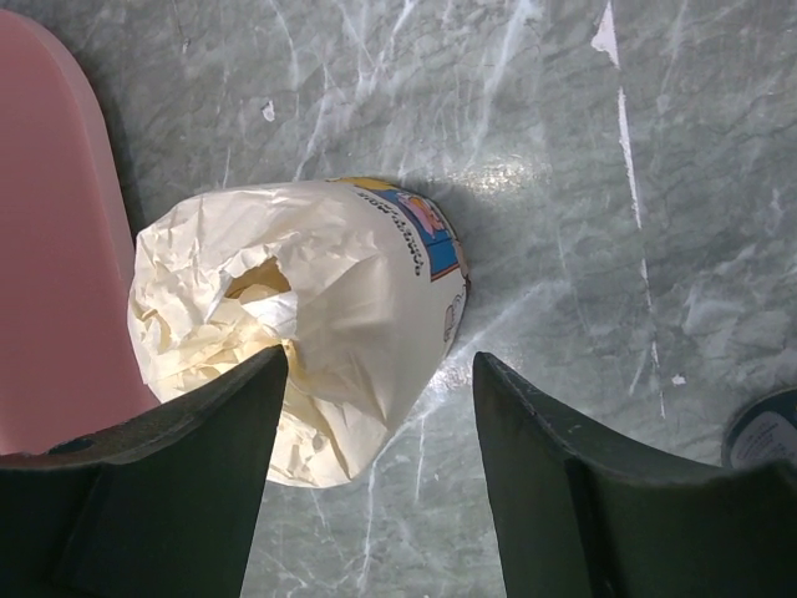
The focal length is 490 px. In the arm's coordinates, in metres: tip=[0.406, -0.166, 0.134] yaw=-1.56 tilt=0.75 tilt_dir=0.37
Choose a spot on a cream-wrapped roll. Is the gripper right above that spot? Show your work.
Cream-wrapped roll: at (341, 270)
Where the gripper would land: (395, 345)
Offset right in the picture ≈ -0.015 m
Offset up in the picture ≈ 0.025 m
Picture right, in the arm's axes = (cos(yaw), sin(yaw)) = (cos(-1.56), sin(-1.56)) = (0.011, -1.000)
Picture up, in the arm's axes = (-sin(yaw), cos(yaw)) = (1.000, 0.011)
Move = offset right × picture right + offset up × picture up = -0.015 × (0.011, -1.000) + 0.025 × (1.000, 0.011) = (0.025, 0.015) m
Target = tip + move = (0.406, -0.166) + (0.025, 0.015) = (0.431, -0.151) m
Distance to move = √(0.025² + 0.015²) = 0.029 m
Lined up (within 0.02 m)? 0.029 ≥ 0.02, so no
